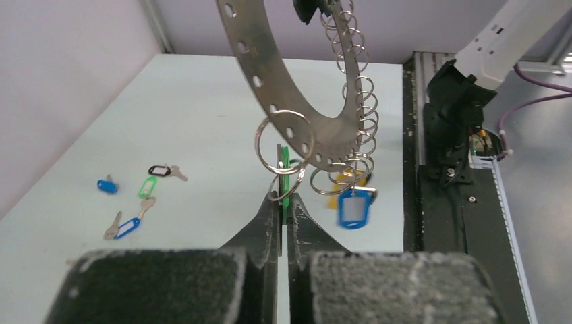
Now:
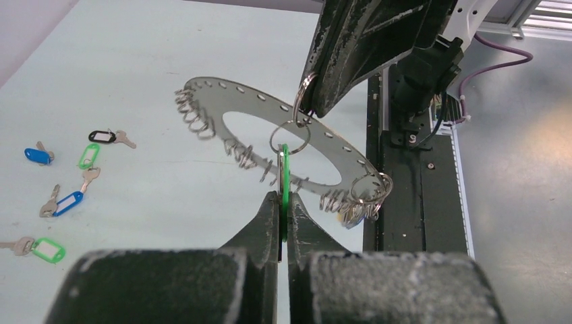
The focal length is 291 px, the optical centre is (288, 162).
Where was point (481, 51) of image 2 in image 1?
[520, 89]
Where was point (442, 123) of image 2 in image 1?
[480, 157]
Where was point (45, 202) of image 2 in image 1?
[109, 226]
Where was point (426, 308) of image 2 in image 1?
on the gripper
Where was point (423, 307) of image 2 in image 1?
on the gripper
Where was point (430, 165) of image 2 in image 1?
[471, 199]
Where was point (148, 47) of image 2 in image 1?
[202, 96]
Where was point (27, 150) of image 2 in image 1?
[99, 182]
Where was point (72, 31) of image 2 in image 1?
[142, 85]
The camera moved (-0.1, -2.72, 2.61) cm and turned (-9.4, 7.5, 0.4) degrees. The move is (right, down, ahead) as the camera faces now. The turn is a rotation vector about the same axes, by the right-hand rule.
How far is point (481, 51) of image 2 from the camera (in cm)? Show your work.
Same point in image 1: (520, 89)
Lens distortion: small
With the camera's turn undone = (520, 89) rotated by (9.4, -7.5, -0.4) degrees = (473, 43)
Shift in x = 473 − 481 = -8 px, too small to triangulate
Depth by eye ≈ 61.9 cm
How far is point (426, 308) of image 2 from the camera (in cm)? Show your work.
Same point in image 1: it moves with the camera, so can't triangulate
Depth by eye ≈ 3.0 cm
